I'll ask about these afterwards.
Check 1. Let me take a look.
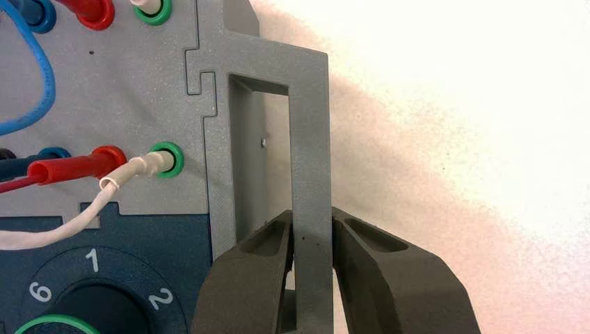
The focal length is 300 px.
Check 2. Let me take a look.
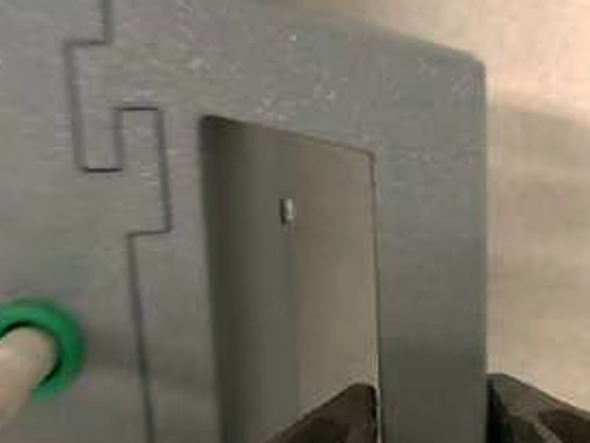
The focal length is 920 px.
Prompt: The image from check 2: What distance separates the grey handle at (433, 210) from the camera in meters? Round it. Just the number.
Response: 0.12

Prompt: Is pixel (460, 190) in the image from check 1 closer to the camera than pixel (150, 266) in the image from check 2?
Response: no

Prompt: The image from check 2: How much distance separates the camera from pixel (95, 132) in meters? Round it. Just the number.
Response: 0.12

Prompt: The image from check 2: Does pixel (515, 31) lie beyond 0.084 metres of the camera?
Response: yes

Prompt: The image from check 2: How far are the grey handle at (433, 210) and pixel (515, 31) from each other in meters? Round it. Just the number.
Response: 0.10

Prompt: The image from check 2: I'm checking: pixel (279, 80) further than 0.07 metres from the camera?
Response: yes

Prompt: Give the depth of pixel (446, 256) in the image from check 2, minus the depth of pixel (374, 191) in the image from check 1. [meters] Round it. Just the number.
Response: -0.08

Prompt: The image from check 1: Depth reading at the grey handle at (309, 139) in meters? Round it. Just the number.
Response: 0.11

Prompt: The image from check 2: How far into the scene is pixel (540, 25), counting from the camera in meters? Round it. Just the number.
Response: 0.20

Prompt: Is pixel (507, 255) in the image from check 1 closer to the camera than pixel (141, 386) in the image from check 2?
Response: no

